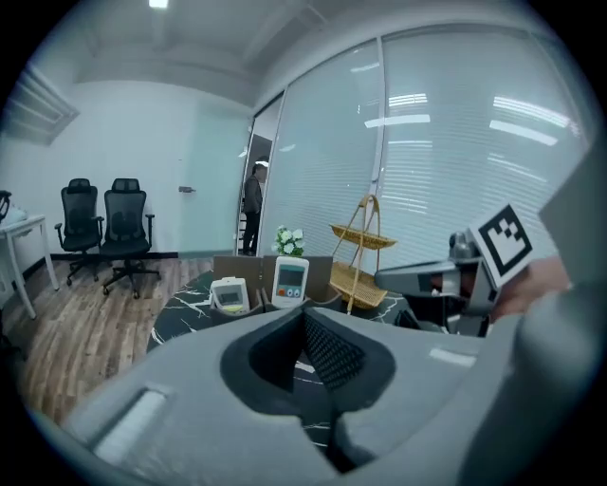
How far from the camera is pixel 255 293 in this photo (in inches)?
9.68

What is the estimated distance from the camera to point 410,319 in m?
0.289

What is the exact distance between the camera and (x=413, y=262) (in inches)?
20.97

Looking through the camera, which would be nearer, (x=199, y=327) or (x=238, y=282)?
(x=238, y=282)

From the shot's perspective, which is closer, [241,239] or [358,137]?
[358,137]

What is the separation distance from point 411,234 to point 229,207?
2237mm

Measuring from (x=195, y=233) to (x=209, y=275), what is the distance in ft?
6.082

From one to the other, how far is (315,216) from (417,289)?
2.771 ft

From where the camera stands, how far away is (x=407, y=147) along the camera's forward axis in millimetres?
514

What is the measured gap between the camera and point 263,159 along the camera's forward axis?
2185 mm

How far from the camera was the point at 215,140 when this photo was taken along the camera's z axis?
1.611 m

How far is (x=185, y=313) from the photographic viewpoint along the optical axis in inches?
9.69

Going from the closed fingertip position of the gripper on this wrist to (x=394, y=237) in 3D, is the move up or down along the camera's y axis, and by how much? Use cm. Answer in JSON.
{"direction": "up", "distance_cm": 6.2}

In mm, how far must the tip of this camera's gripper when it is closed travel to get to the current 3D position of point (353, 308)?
358

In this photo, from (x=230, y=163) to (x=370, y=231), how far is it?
7.034 feet

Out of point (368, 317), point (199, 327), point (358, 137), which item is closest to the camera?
point (199, 327)

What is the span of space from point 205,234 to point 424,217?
2.402 m

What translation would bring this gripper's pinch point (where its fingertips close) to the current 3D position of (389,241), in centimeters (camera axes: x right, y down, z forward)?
(21.6, -4.8, 23.2)

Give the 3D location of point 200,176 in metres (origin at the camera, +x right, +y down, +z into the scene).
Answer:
(-1.420, -0.878, 1.633)

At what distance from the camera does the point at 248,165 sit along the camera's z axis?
207.9 centimetres

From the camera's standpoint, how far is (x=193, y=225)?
1.730 m

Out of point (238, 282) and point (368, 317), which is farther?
point (368, 317)

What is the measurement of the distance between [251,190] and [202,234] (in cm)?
99.8

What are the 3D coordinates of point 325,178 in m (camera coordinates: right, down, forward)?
(0.142, -0.390, 0.874)

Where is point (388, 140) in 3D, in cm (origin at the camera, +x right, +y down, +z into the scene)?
(42.7, -50.2, 57.3)

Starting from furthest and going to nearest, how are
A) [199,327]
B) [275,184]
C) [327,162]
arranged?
[275,184] > [327,162] > [199,327]

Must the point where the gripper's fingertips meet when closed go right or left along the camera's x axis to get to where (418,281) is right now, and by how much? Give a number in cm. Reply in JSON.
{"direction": "right", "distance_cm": 11.6}
